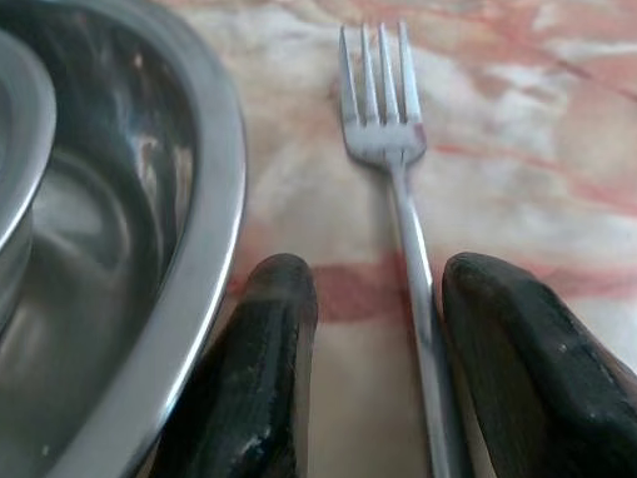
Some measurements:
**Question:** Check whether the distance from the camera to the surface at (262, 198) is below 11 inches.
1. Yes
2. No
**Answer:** 1

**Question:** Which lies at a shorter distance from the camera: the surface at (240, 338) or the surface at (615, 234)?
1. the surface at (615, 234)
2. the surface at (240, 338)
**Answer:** 2

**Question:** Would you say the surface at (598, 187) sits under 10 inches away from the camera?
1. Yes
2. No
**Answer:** 1

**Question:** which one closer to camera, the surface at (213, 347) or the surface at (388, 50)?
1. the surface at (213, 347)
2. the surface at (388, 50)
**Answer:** 1

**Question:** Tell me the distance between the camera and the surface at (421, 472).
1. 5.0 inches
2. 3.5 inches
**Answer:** 2

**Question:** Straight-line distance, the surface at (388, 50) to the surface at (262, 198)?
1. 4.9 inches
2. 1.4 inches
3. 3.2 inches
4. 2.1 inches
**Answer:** 3

